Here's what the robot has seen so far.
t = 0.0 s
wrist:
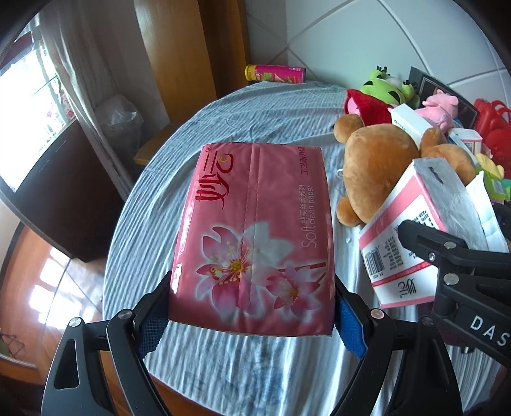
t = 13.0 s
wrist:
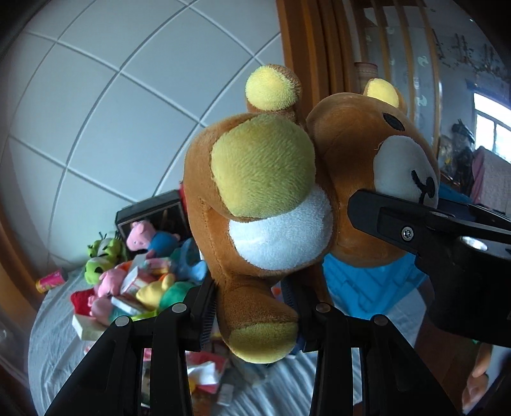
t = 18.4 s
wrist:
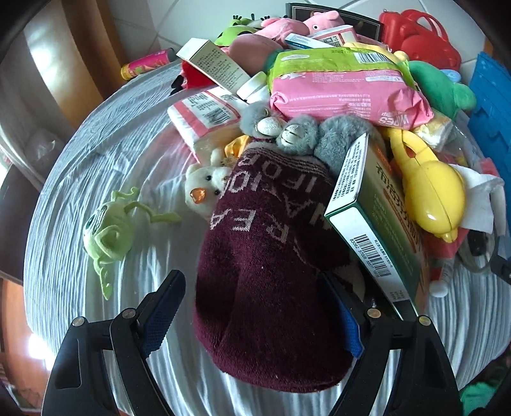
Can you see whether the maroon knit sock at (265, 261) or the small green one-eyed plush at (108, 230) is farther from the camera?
small green one-eyed plush
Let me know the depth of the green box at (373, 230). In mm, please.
79
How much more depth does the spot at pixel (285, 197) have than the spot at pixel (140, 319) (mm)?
58
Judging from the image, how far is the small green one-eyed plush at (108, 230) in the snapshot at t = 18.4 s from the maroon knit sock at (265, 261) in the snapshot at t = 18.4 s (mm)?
139
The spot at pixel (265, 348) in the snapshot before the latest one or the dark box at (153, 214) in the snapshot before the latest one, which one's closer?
spot at pixel (265, 348) in the snapshot before the latest one
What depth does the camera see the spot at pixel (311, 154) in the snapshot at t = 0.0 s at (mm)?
115
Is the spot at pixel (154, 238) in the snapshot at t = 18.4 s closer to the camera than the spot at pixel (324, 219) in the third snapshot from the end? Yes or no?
no
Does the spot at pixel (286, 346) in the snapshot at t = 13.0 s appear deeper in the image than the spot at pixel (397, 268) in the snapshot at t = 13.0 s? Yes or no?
no
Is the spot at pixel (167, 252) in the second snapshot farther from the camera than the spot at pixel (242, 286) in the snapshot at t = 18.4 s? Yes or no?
yes
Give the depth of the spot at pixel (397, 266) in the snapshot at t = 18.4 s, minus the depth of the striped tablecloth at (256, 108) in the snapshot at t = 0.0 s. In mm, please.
-364
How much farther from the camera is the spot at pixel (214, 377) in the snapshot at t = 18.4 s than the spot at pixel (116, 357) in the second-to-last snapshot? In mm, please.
83
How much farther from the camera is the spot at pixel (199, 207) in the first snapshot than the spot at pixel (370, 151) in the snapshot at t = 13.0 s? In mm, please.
29
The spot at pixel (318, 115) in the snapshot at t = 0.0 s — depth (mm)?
418
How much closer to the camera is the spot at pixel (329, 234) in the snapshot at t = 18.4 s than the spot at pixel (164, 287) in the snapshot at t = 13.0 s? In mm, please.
300
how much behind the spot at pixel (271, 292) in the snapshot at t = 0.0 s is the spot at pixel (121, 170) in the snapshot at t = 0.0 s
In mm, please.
966
